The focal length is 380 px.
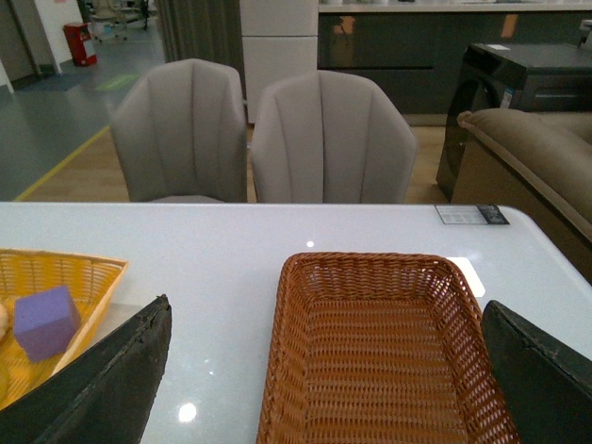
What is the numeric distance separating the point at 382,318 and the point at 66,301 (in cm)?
41.2

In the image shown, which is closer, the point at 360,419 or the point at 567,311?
the point at 360,419

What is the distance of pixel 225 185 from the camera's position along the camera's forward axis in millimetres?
1241

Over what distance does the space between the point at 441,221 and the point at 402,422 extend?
0.47m

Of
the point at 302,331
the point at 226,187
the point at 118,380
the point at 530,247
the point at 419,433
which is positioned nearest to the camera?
the point at 118,380

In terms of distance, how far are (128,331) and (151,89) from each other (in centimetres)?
124.3

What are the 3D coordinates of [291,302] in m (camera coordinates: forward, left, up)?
(0.487, 0.006, -0.104)

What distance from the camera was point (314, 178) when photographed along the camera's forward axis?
109.5cm

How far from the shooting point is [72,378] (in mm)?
68

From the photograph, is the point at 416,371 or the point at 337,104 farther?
the point at 337,104

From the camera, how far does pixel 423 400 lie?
1.376 ft

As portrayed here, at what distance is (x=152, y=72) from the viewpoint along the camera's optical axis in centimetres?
115.6

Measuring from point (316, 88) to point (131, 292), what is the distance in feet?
2.35

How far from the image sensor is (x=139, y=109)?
46.33 inches

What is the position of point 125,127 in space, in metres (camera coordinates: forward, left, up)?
(1.188, 0.540, 0.299)

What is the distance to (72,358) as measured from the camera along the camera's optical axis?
16.40 inches

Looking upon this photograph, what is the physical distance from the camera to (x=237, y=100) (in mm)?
1117

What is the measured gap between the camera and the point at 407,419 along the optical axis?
40.1cm

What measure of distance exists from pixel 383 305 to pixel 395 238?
212 mm

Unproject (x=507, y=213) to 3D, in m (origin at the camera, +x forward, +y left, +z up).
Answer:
(0.798, -0.453, 0.018)

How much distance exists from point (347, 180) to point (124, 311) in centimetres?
72.7

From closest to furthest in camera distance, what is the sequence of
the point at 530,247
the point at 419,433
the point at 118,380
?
1. the point at 118,380
2. the point at 419,433
3. the point at 530,247

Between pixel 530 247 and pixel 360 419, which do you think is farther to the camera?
pixel 530 247
